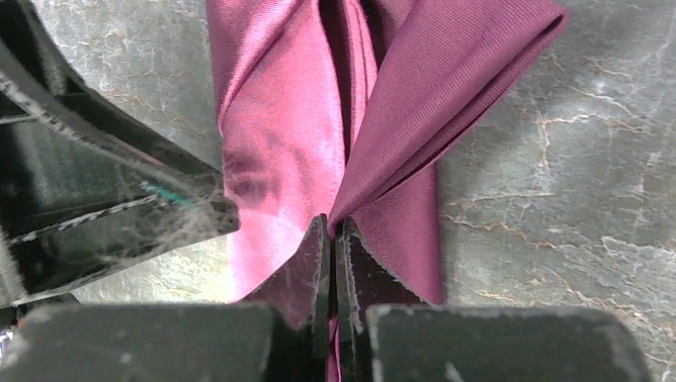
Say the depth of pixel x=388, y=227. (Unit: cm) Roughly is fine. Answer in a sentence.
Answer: The camera is 16 centimetres from pixel x=388, y=227.
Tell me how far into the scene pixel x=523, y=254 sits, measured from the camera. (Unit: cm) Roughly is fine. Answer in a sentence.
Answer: The depth is 15 centimetres.
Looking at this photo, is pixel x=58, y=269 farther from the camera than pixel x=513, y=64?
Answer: yes
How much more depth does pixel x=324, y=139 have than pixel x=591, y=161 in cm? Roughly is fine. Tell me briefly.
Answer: Roughly 4 centimetres farther from the camera.
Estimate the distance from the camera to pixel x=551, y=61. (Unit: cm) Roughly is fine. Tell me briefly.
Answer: About 14 centimetres from the camera.
